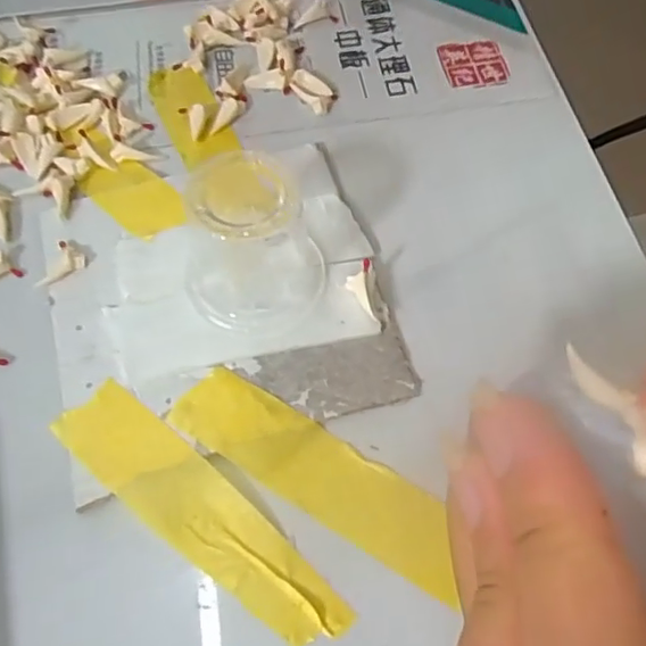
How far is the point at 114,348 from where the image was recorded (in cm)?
16.7

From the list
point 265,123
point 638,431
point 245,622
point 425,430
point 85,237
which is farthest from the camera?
point 265,123

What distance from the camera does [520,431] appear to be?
91mm

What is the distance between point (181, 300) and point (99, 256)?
0.102ft

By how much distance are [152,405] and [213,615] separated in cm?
5.1

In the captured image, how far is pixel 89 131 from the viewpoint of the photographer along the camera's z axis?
209mm

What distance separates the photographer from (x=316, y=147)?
20.3 centimetres

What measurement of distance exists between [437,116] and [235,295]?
0.317ft

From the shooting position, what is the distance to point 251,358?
166mm

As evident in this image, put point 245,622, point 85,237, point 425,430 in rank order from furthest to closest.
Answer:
1. point 85,237
2. point 425,430
3. point 245,622

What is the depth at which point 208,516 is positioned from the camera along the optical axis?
0.15m

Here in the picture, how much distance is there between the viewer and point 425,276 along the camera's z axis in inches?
7.18

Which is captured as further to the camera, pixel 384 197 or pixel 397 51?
pixel 397 51

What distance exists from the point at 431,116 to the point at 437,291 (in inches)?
2.69

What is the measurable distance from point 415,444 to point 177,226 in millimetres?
91

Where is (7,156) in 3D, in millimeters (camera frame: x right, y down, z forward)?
(-100, -53, 201)

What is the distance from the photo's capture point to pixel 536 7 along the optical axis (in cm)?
41.8

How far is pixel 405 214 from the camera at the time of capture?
19.3cm

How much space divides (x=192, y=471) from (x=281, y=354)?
1.45 inches

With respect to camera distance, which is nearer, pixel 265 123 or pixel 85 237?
pixel 85 237

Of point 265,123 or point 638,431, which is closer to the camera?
point 638,431

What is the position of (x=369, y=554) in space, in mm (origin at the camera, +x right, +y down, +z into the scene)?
(11, 53, 146)

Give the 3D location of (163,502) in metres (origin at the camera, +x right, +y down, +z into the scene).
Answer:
(-0.038, 0.042, 0.150)
